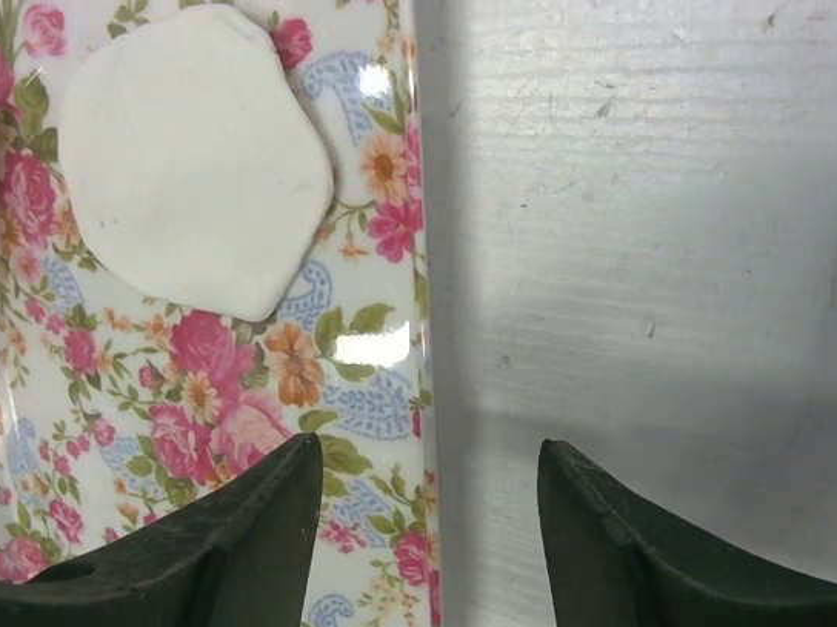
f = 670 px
### right of the claw: the floral tray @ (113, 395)?
no

### You're trying to reach the dough. Move left or right?
left

### Ignoring left-right and up-down, how far ahead of the fingers along the gripper's axis is the floral tray? Round it.
approximately 6 centimeters

### How far past the fingertips, in the pointing direction, is the dough? Round it.
approximately 9 centimeters

